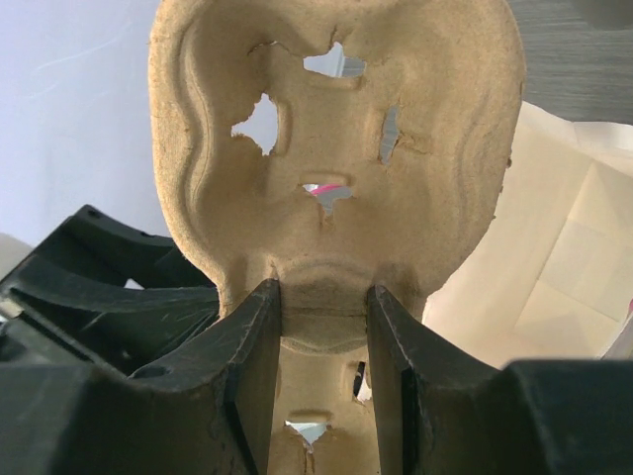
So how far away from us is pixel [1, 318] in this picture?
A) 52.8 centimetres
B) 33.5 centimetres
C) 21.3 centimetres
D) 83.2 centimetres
C
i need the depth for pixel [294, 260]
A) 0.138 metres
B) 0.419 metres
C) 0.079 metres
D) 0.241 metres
A
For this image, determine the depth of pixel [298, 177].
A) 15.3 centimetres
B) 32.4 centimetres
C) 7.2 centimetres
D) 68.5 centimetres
A
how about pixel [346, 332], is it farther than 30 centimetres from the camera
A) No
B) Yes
A
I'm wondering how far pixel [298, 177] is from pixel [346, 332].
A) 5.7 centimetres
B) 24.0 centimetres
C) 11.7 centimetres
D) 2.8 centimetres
A
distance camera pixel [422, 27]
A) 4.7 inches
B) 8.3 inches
A
